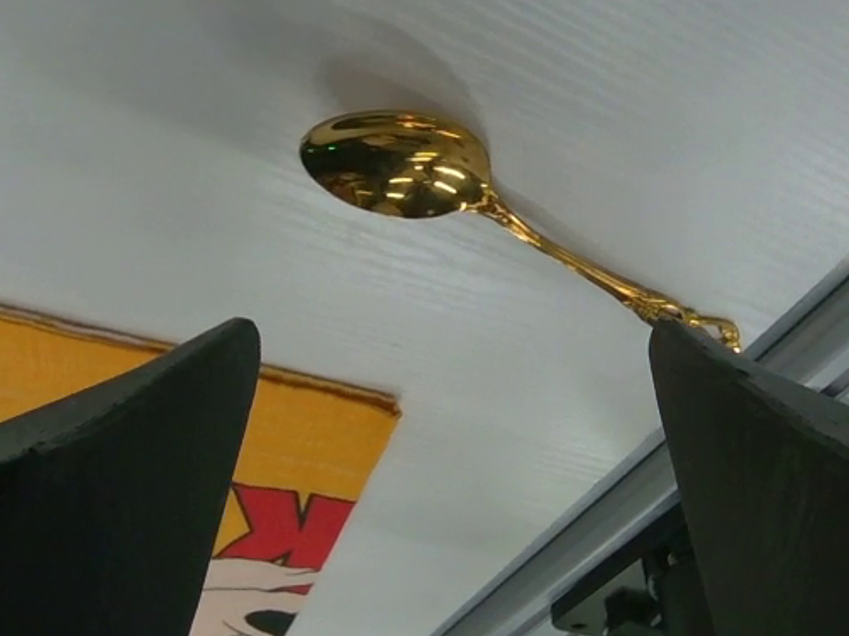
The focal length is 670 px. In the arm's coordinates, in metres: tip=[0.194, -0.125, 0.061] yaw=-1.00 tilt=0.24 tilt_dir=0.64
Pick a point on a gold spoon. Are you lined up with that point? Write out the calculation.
Gold spoon: at (392, 163)
Spot straight below the gripper: (457, 205)
Error right in the image ≈ -0.015 m
Error up in the image ≈ 0.025 m
Image right, in the arm's axes = (cos(yaw), sin(yaw)) = (cos(-1.00), sin(-1.00)) = (0.540, -0.841)
Image up, in the arm's axes = (-sin(yaw), cos(yaw)) = (0.841, 0.540)
Move = error right · image right + error up · image up = -0.015 · (0.540, -0.841) + 0.025 · (0.841, 0.540) = (0.013, 0.026) m
New position = tip + move = (0.194, -0.125) + (0.013, 0.026) = (0.207, -0.099) m
Distance to move = √(0.013² + 0.026²) = 0.029 m
Lined up (within 0.02 m)? 0.029 ≥ 0.02, so no
